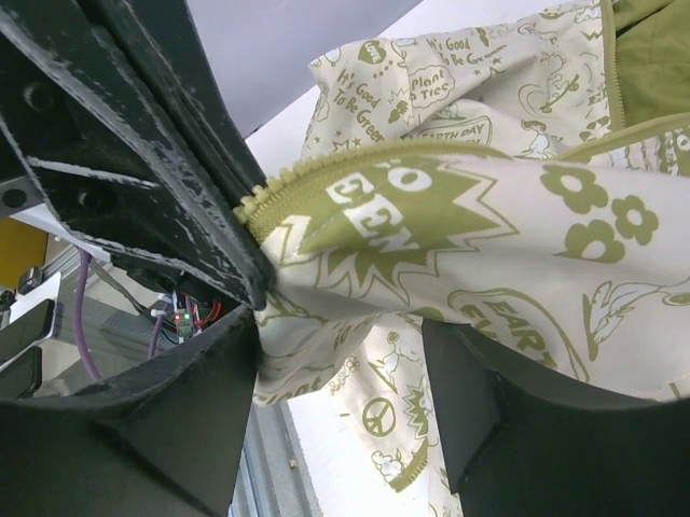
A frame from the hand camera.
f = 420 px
(1) The spot at column 300, row 353 or the spot at column 312, row 102, farther from camera?
Solution: The spot at column 312, row 102.
(2) In this picture, how far from the camera is the spot at column 458, row 424?
Solution: 4 inches.
(3) Would you say the spot at column 616, row 241 or the spot at column 347, row 112 is farther from the camera?
Solution: The spot at column 347, row 112.
(4) If I'm looking through this camera, how far away is the spot at column 544, row 322?
Solution: 5 inches.
(5) distance from camera to the spot at column 57, row 204?
Solution: 5 inches.
